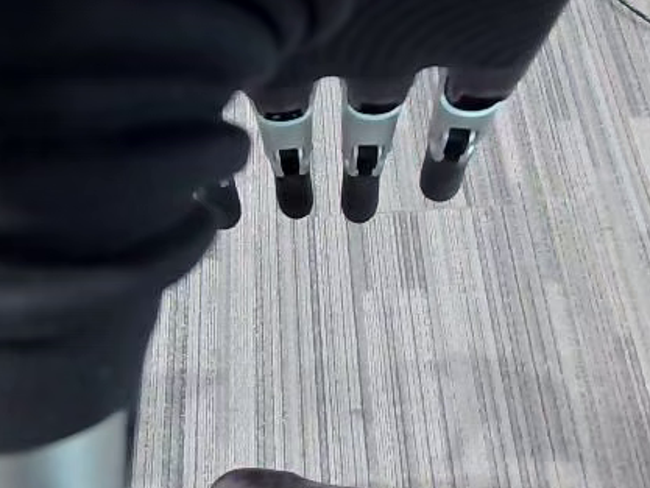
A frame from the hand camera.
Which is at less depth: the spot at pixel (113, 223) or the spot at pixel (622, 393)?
the spot at pixel (113, 223)
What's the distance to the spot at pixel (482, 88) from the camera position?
11.3 cm
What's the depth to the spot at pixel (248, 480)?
55.2 cm
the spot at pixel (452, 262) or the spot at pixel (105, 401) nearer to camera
the spot at pixel (105, 401)
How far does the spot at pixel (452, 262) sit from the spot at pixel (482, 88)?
62.2 cm
